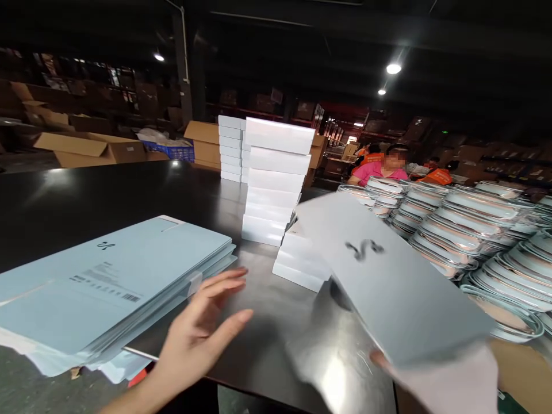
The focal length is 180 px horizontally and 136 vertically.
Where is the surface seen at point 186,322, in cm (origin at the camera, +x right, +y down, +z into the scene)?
(-8.6, 15.2, 19.8)

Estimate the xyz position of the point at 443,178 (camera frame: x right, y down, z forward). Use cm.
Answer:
(285.5, -64.3, 266.3)

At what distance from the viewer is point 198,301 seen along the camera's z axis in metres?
0.21

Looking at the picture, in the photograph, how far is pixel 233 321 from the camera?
19.7 centimetres

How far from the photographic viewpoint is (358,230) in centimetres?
14.9

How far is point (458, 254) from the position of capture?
406 millimetres

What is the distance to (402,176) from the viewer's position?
1.27 m

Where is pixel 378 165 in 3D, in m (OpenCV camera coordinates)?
(0.814, -0.444, 1.340)

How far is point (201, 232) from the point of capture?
0.51 m

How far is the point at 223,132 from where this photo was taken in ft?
3.72

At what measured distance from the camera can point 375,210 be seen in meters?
0.67

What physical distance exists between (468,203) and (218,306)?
0.60m

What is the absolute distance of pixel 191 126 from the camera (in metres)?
2.18
